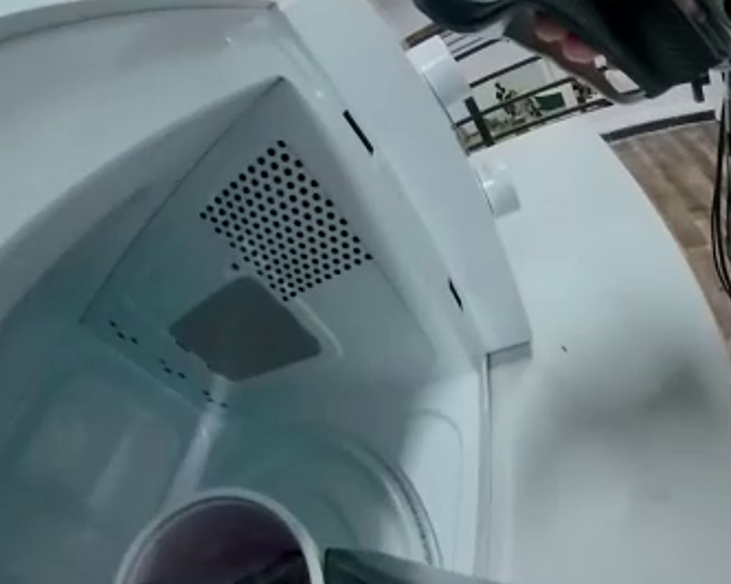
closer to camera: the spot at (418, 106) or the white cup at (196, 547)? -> the white cup at (196, 547)
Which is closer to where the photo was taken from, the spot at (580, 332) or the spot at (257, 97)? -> the spot at (257, 97)
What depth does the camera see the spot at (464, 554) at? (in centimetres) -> 12.0 centimeters
